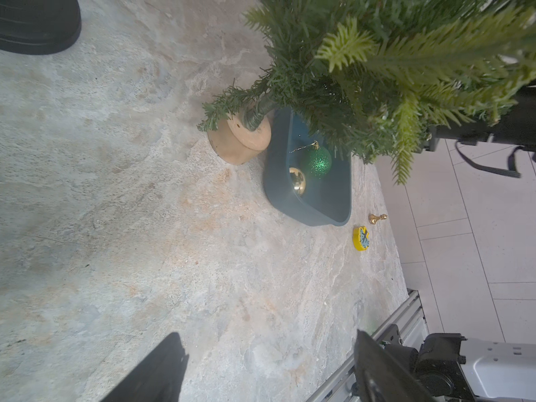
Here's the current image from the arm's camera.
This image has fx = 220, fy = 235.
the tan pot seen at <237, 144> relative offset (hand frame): left by 43 millimeters, up by 27 millimeters, forward by 230 millimeters
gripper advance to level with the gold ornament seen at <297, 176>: 261 millimeters
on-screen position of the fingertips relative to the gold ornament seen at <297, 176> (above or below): below
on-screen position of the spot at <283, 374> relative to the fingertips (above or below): below
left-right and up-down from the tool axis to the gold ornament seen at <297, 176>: right by 40 millimeters, down by 24 millimeters
